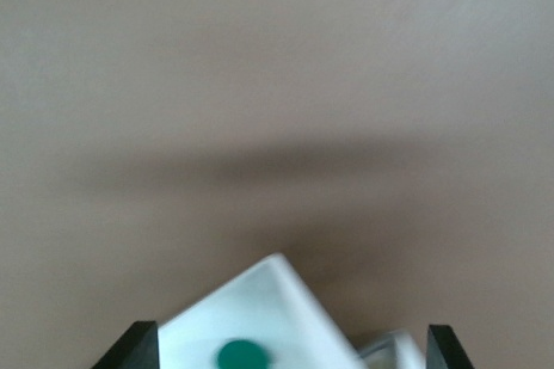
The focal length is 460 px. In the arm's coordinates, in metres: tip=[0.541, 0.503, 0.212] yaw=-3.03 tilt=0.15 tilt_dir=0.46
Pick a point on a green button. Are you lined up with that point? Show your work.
Green button: pixel (241, 361)
Going straight down, the gripper lands at: (350, 198)
Offset right in the picture ~ -0.066 m
Offset up in the picture ~ -0.091 m
Picture right, in the arm's axes = (cos(yaw), sin(yaw)) = (cos(-3.03), sin(-3.03)) = (-0.994, -0.111)
Picture up, in the arm's axes = (-sin(yaw), cos(yaw)) = (0.111, -0.994)
Move = offset right * picture right + offset up * picture up = -0.066 * (-0.994, -0.111) + (-0.091) * (0.111, -0.994) = (0.056, 0.098) m
Target = tip + move = (0.541, 0.503) + (0.056, 0.098) = (0.597, 0.601) m
Length of the move = sqrt(0.056**2 + 0.098**2) = 0.113 m
Lined up (within 0.02 m)? 0.113 >= 0.02, so no
